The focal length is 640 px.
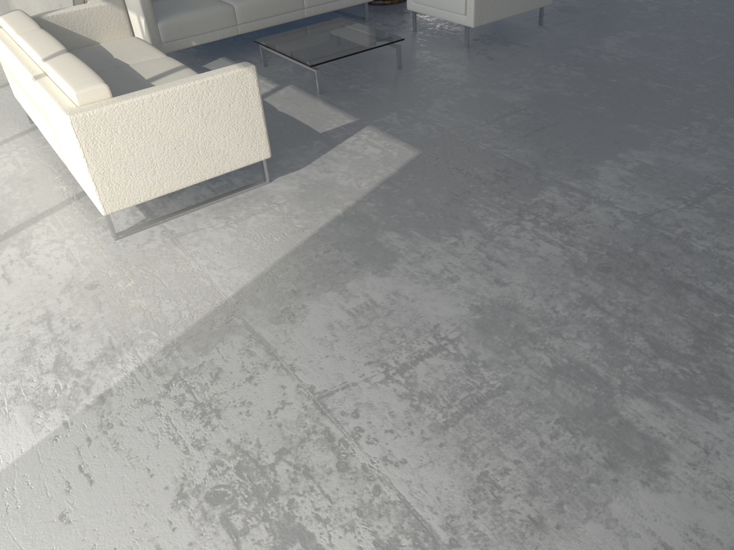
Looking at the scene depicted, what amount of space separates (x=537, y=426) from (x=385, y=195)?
143cm

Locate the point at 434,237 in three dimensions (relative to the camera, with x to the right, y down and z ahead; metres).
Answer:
(0.28, -0.16, 2.63)

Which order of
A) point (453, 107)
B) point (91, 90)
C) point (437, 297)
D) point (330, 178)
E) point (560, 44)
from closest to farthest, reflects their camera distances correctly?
1. point (437, 297)
2. point (91, 90)
3. point (330, 178)
4. point (453, 107)
5. point (560, 44)

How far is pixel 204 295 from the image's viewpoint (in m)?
2.42

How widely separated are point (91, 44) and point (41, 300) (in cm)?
219

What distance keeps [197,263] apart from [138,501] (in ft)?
3.63

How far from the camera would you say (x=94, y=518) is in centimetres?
167

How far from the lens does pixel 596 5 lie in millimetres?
5183

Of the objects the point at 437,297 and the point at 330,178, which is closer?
the point at 437,297

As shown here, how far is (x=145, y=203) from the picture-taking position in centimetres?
303

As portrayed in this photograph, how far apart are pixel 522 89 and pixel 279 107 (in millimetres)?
1483

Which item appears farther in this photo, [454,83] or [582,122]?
[454,83]

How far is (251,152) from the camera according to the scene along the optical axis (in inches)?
115

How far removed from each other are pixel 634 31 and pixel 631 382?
355 cm

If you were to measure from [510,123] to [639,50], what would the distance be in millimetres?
1468

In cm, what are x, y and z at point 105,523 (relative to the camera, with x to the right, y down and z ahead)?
(-68, 65, 166)

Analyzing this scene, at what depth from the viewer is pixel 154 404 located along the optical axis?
6.52 feet

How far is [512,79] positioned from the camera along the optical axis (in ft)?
13.1

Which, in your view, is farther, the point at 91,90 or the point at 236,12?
the point at 236,12

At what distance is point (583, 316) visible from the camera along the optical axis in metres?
2.17

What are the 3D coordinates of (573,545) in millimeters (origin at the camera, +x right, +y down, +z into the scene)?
(495, 648, 1522)

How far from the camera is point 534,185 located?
2.91 m

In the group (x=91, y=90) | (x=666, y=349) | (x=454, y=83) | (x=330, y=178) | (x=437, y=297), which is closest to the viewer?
(x=666, y=349)
